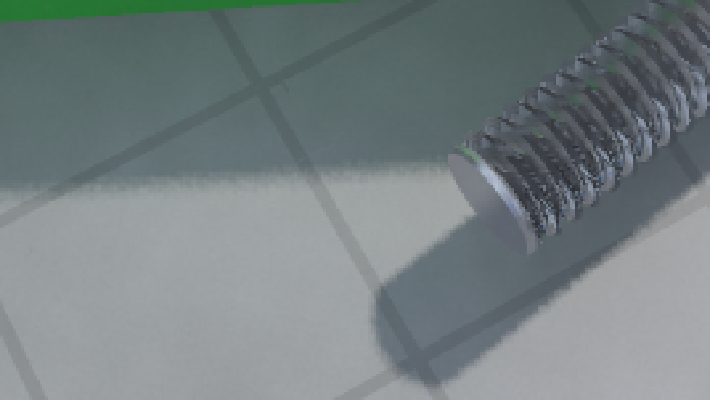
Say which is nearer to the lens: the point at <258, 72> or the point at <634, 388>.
That would be the point at <634, 388>.
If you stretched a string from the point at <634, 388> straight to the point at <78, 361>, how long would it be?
Close to 3.5 in.
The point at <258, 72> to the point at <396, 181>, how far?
Somewhere around 1.2 in.
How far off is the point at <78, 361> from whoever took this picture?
Estimated at 7.0 in.
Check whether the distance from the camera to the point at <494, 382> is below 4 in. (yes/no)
No.
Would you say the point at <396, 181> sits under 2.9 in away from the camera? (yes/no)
No.
